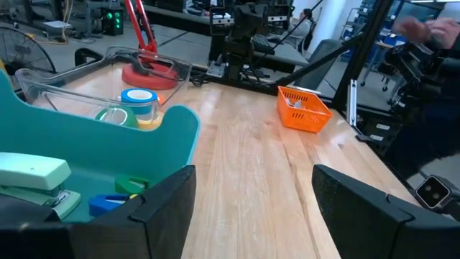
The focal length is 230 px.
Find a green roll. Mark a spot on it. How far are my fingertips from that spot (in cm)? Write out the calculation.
Where the fingertips would meet: at (253, 172), depth ≈ 11.0 cm
Green roll: at (117, 118), depth ≈ 28.0 cm
Forward = object depth - fingertip depth = 28.0 - 11.0 = 17.0 cm
Right of the fingertips ≈ -14.9 cm
Down from the fingertips ≈ -3.5 cm
Distance = sqrt(forward^2 + right^2 + down^2) = sqrt(17.0^2 + (-14.9)^2 + (-3.5)^2) = 22.9 cm
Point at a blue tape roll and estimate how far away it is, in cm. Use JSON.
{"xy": [136, 96], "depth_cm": 40.6}
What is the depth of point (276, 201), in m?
0.328
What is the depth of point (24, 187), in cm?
22.1
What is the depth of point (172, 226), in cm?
7.6
